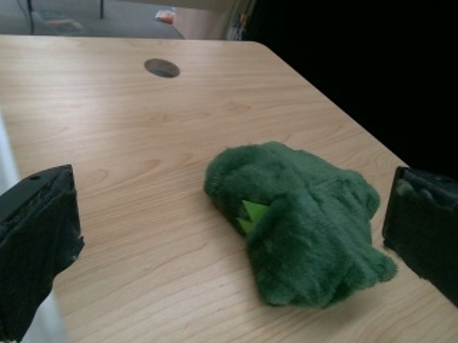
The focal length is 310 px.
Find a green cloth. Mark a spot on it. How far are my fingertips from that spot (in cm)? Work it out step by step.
Where the fingertips would meet: pixel (225, 192), depth ≈ 11.4 cm
Green cloth: pixel (315, 260), depth ≈ 20.7 cm
Ahead = object depth - fingertip depth = 20.7 - 11.4 = 9.3 cm
Right of the fingertips ≈ 6.8 cm
Down from the fingertips ≈ 5.2 cm
Total distance = √(ahead² + right² + down²) = √(9.3² + 6.8² + 5.2²) = 12.6 cm
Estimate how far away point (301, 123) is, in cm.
42.2
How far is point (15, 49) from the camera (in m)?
0.361
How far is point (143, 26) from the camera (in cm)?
209.9
